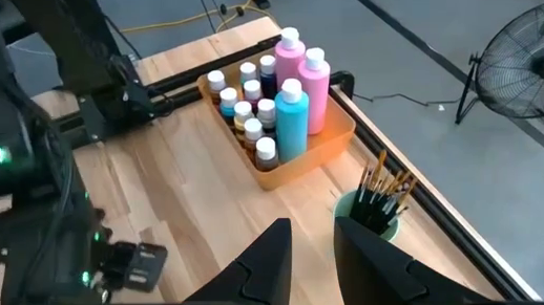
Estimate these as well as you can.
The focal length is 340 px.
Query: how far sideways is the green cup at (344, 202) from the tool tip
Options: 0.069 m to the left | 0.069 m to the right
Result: 0.069 m to the right
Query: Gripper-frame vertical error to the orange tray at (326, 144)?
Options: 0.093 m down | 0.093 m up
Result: 0.093 m down
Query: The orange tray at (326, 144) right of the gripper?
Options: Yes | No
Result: Yes
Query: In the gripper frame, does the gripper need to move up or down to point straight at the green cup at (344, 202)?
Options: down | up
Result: down
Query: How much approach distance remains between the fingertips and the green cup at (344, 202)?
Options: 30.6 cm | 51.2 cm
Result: 30.6 cm
